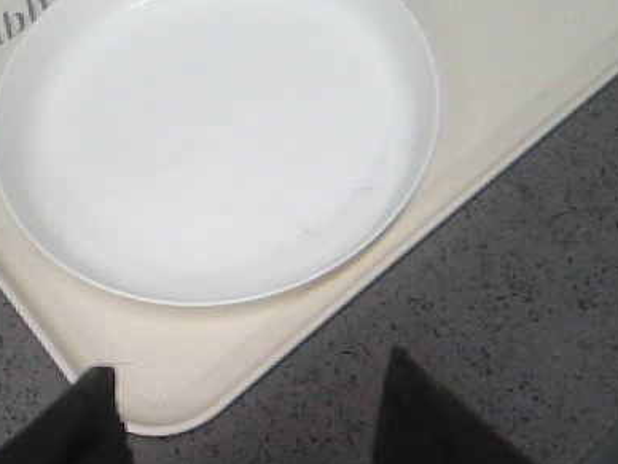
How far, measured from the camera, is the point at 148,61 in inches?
14.01

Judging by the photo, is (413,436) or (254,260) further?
(254,260)

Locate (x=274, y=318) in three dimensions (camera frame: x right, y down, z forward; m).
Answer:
(-0.013, 0.033, 0.296)

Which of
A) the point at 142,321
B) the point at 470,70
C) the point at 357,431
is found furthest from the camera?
the point at 470,70

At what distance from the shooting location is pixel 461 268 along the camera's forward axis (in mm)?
304

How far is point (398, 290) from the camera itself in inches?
11.83

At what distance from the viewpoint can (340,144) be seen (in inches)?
13.01

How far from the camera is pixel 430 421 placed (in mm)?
100

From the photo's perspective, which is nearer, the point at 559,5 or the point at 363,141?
the point at 363,141

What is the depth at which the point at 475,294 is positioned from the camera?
0.982 feet

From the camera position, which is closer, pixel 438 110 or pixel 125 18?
pixel 438 110

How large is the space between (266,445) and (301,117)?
14.0cm

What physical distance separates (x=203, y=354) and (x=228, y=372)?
0.040 feet

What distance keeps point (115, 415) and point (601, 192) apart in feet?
0.839

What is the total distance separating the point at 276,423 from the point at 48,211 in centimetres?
12.9

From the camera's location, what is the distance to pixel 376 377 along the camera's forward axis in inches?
11.22

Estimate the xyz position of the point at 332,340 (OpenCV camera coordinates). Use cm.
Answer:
(0.9, 4.1, 29.2)

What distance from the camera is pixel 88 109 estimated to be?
0.345 metres

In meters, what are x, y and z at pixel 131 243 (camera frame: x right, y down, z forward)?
(-0.072, 0.005, 0.313)

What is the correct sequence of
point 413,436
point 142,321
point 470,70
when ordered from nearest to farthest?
point 413,436
point 142,321
point 470,70

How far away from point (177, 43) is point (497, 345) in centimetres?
19.5

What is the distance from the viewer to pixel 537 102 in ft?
1.110

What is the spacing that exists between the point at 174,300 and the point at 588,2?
22.8 centimetres
